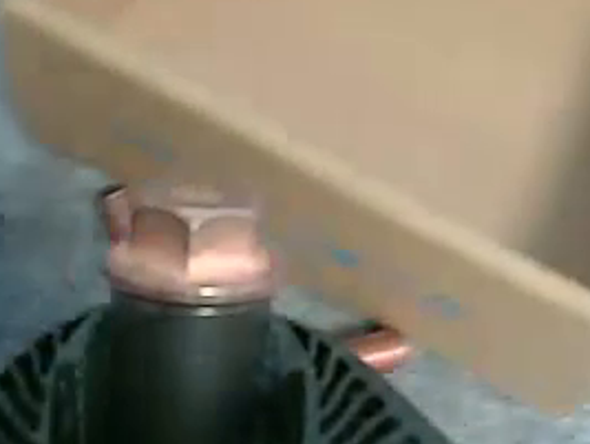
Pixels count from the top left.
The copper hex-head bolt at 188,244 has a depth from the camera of 11.0 centimeters.
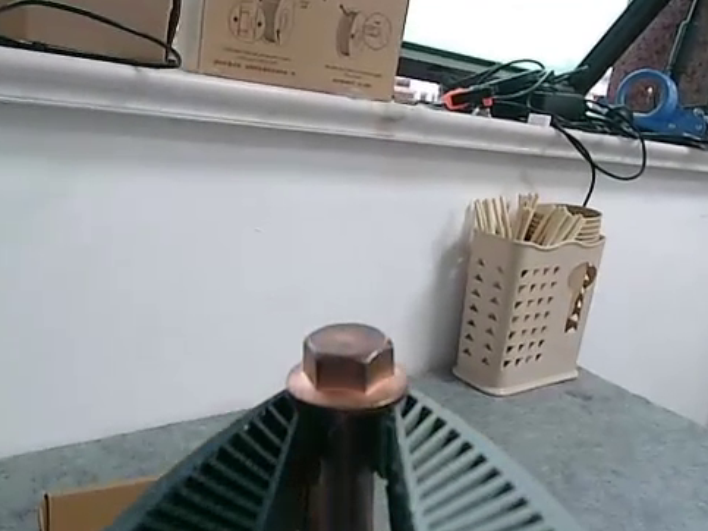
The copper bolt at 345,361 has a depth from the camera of 11.6 centimeters.
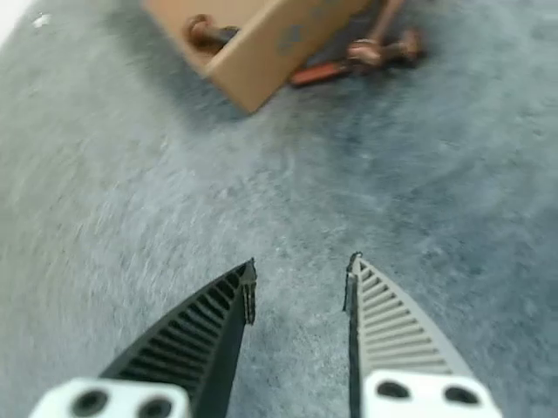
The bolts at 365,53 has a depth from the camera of 20.4 centimeters.
